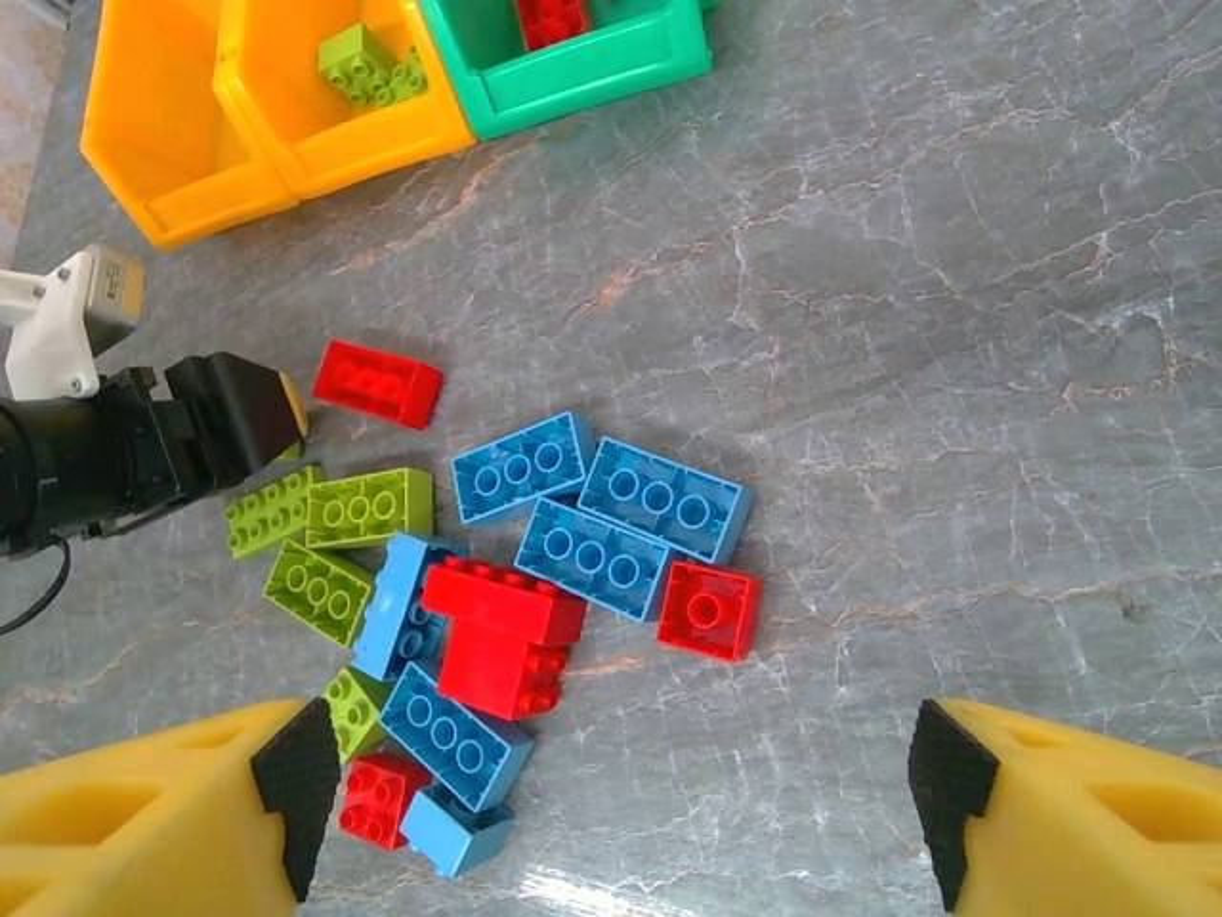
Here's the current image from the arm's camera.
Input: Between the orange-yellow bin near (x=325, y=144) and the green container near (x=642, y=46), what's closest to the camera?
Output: Closer: the green container
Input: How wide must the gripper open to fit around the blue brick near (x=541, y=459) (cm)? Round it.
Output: About 3 centimeters across.
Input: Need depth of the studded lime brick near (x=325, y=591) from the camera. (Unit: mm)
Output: Depth: 371 millimeters.
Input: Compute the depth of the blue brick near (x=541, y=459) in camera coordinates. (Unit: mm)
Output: 326 millimeters.
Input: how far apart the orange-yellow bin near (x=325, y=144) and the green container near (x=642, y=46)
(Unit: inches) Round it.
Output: It comes to 7 inches.
